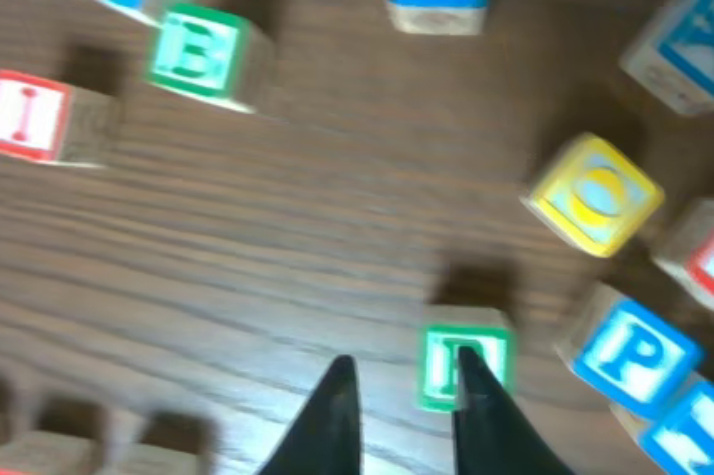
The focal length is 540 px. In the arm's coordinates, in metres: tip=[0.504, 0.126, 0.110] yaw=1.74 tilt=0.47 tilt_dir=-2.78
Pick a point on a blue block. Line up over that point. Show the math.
Blue block: pixel (639, 357)
Going straight down, the gripper lands at: (420, 297)
Error right in the picture ≈ 0.073 m
Error up in the picture ≈ -0.013 m
Picture right, in the arm's axes = (cos(yaw), sin(yaw)) = (cos(1.74), sin(1.74)) = (-0.168, 0.986)
Picture up, in the arm's axes = (-sin(yaw), cos(yaw)) = (-0.986, -0.168)
Move = error right × picture right + error up × picture up = 0.073 × (-0.168, 0.986) + (-0.013) × (-0.986, -0.168) = (0.001, 0.074) m
Target = tip + move = (0.504, 0.126) + (0.001, 0.074) = (0.505, 0.200) m
Distance to move = √(0.001² + 0.074²) = 0.074 m
Lined up to begin with (within 0.02 m)? 0.074 ≥ 0.02, so no
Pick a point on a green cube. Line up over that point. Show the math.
Green cube: pixel (460, 326)
Going straight down, the gripper lands at: (420, 297)
Error right in the picture ≈ 0.015 m
Error up in the picture ≈ -0.006 m
Picture right, in the arm's axes = (cos(yaw), sin(yaw)) = (cos(1.74), sin(1.74)) = (-0.168, 0.986)
Picture up, in the arm's axes = (-sin(yaw), cos(yaw)) = (-0.986, -0.168)
Move = error right × picture right + error up × picture up = 0.015 × (-0.168, 0.986) + (-0.006) × (-0.986, -0.168) = (0.003, 0.016) m
Target = tip + move = (0.504, 0.126) + (0.003, 0.016) = (0.507, 0.142) m
Distance to move = √(0.003² + 0.016²) = 0.016 m
Lined up to begin with (within 0.02 m)? 0.016 < 0.02, so yes
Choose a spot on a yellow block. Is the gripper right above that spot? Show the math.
Yellow block: pixel (594, 198)
Going straight down, the gripper lands at: (420, 297)
Error right in the picture ≈ 0.058 m
Error up in the picture ≈ 0.038 m
Picture right, in the arm's axes = (cos(yaw), sin(yaw)) = (cos(1.74), sin(1.74)) = (-0.168, 0.986)
Picture up, in the arm's axes = (-sin(yaw), cos(yaw)) = (-0.986, -0.168)
Move = error right × picture right + error up × picture up = 0.058 × (-0.168, 0.986) + 0.038 × (-0.986, -0.168) = (-0.047, 0.051) m
Target = tip + move = (0.504, 0.126) + (-0.047, 0.051) = (0.457, 0.177) m
Distance to move = √((-0.047)² + 0.051²) = 0.069 m
Lined up (within 0.02 m)? 0.069 ≥ 0.02, so no
